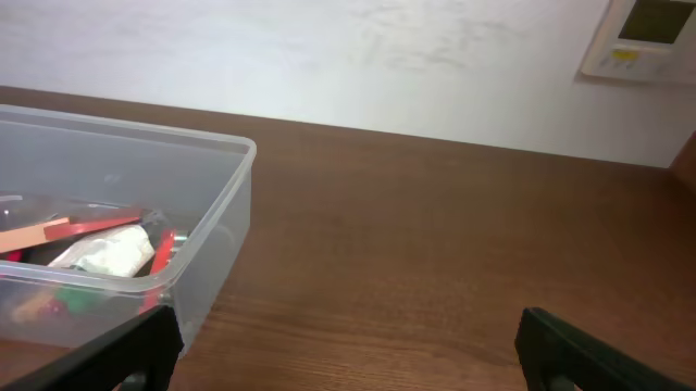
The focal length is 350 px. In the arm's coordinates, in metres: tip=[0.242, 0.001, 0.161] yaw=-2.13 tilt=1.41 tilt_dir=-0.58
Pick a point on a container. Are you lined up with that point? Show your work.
Container: pixel (90, 159)
Spot straight below the gripper: below the picture
Gap right in the picture ≈ -0.250 m
Gap up in the picture ≈ 0.255 m
Picture right, in the arm's axes = (cos(yaw), sin(yaw)) = (cos(-2.13), sin(-2.13)) = (-0.531, -0.848)
Picture up, in the arm's axes = (-sin(yaw), cos(yaw)) = (0.848, -0.531)
Move = gap right × picture right + gap up × picture up = -0.250 × (-0.531, -0.848) + 0.255 × (0.848, -0.531) = (0.349, 0.077) m
Goal = tip + move = (0.242, 0.001) + (0.349, 0.077) = (0.591, 0.078) m
Length of the move = √(0.349² + 0.077²) = 0.357 m
Lined up (within 0.02 m)? 0.357 ≥ 0.02, so no
